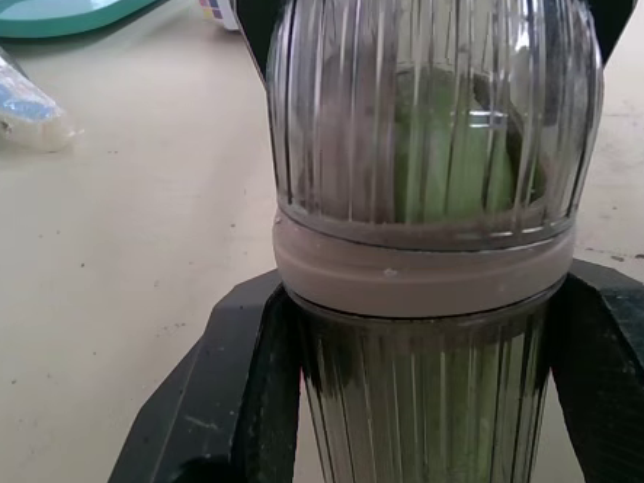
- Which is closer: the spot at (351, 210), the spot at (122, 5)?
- the spot at (351, 210)
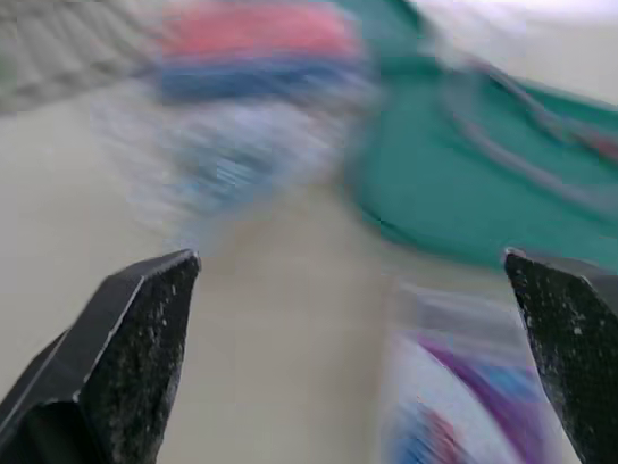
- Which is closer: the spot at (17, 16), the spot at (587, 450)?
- the spot at (587, 450)
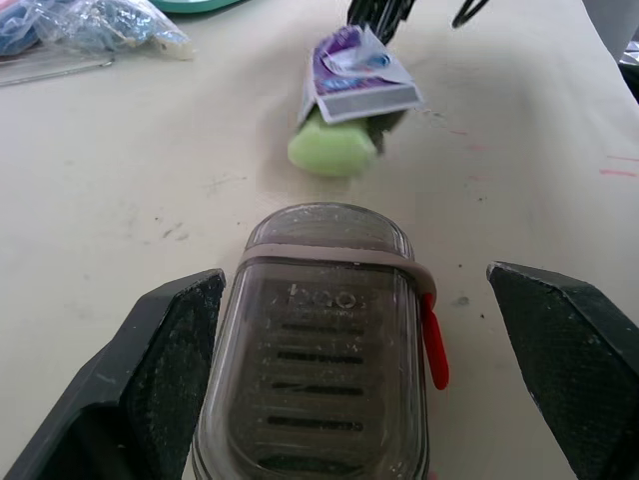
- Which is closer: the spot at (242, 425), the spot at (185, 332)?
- the spot at (185, 332)
